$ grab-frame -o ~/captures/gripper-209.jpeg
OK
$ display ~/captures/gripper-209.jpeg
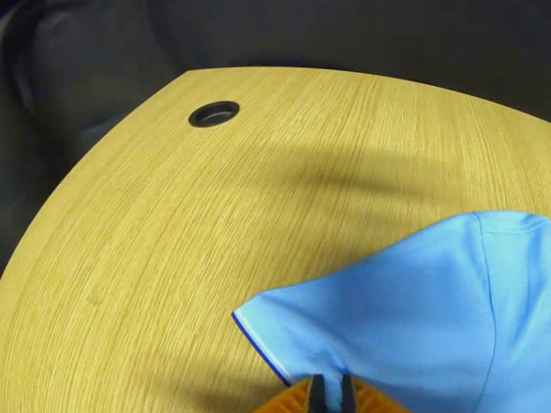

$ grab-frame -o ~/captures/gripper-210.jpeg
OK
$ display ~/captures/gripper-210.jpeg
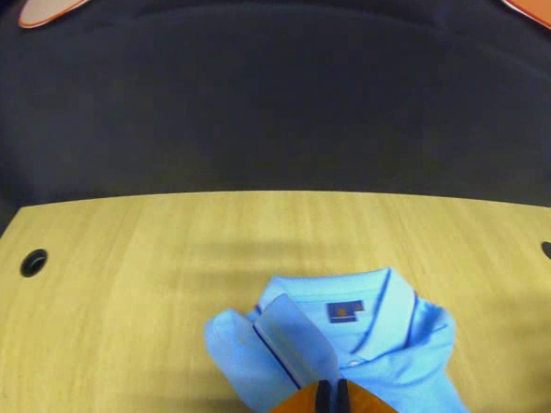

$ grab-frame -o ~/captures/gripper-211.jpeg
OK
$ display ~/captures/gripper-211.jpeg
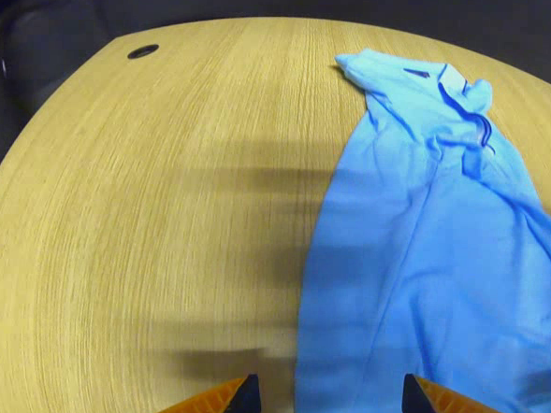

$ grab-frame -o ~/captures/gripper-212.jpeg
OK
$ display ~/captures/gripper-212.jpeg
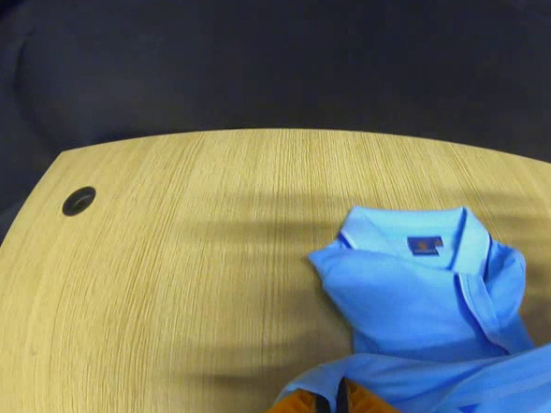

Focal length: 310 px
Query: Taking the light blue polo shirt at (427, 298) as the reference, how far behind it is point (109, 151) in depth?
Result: Around 23.5 cm
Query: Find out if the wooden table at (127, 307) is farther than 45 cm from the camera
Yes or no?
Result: No
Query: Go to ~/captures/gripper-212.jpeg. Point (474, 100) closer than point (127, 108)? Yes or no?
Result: Yes
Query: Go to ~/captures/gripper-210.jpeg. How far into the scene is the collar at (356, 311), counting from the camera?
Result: Around 27.4 cm
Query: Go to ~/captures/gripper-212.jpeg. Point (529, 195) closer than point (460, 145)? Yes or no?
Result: Yes
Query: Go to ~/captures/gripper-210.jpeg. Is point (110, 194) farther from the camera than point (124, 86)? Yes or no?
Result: Yes
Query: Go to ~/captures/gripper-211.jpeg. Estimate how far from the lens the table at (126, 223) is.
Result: Around 24.5 cm
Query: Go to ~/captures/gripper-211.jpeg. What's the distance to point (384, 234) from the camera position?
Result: Around 22.4 cm
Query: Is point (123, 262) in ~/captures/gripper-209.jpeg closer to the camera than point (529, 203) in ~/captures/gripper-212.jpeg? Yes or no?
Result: Yes
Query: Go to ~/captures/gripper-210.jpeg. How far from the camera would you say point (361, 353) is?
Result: Around 23.2 cm
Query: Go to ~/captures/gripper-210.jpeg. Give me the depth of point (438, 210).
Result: Around 43.6 cm
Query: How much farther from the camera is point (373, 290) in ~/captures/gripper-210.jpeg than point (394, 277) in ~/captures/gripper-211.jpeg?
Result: 8.7 cm
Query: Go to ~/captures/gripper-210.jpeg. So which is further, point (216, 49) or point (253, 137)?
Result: Point (253, 137)
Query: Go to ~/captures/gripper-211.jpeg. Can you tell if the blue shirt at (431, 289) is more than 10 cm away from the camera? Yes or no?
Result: Yes
